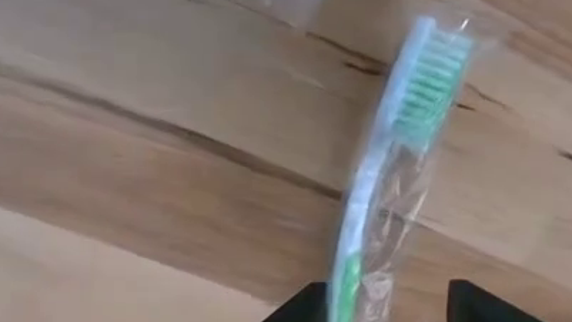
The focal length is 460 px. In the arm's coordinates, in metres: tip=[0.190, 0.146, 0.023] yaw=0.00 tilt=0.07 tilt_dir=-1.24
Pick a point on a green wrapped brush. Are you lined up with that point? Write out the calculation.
Green wrapped brush: at (377, 225)
Going straight down, the gripper lands at: (383, 229)
Gap right in the picture ~ -0.002 m
Gap up in the picture ~ 0.001 m
Picture right, in the arm's axes = (cos(yaw), sin(yaw)) = (cos(0.00), sin(0.00)) = (1.000, 0.000)
Picture up, in the arm's axes = (-sin(yaw), cos(yaw)) = (0.000, 1.000)
Move = gap right * picture right + gap up * picture up = -0.002 * (1.000, 0.000) + 0.001 * (0.000, 1.000) = (-0.002, 0.001) m
New position = tip + move = (0.190, 0.146) + (-0.002, 0.001) = (0.188, 0.147) m
Length of the move = sqrt((-0.002)**2 + 0.001**2) = 0.002 m
Lined up (within 0.02 m)? 0.002 < 0.02, so yes
